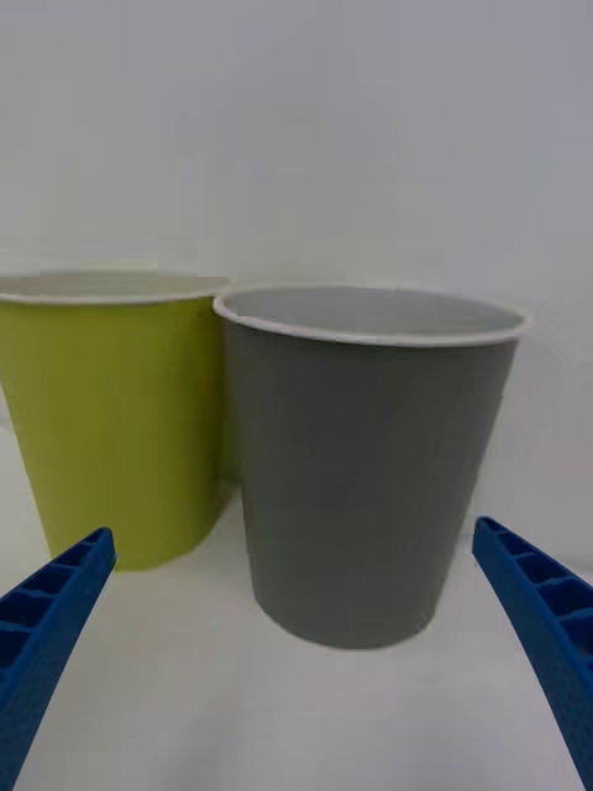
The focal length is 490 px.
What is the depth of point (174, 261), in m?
0.471
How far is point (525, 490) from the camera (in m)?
0.433
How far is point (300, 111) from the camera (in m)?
0.382
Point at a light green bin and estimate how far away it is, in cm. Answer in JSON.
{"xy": [116, 420], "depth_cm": 34.1}
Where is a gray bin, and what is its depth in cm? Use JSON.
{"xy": [371, 470], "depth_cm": 27.3}
